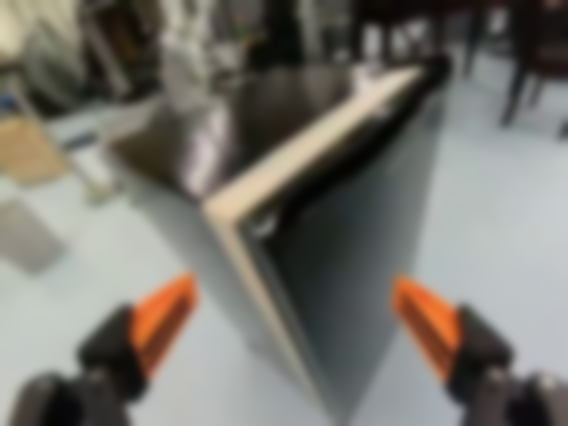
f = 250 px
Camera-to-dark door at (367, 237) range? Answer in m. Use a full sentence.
The dark door at (367, 237) appears at a camera distance of 0.34 m.
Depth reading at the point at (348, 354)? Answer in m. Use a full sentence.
The distance from the camera to the point at (348, 354) is 0.46 m.
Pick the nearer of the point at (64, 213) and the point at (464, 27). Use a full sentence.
Comparing the point at (64, 213) with the point at (464, 27), the nearer to the camera is the point at (64, 213).
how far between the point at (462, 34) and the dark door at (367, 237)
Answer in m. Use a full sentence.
The straight-line distance between the point at (462, 34) and the dark door at (367, 237) is 4.21 m.
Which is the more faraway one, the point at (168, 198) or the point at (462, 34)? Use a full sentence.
Of the point at (168, 198) and the point at (462, 34), the one with the larger depth is the point at (462, 34).
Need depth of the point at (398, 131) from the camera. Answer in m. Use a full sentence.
Looking through the camera, the point at (398, 131) is about 0.31 m away.
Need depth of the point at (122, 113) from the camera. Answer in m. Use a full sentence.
Looking through the camera, the point at (122, 113) is about 4.43 m away.
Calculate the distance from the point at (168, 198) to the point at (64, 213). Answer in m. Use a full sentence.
In the real scene, the point at (168, 198) and the point at (64, 213) are separated by 2.47 m, point to point.
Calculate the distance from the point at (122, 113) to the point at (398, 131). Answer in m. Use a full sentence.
A string stretched from the point at (122, 113) to the point at (398, 131) would measure 5.26 m.
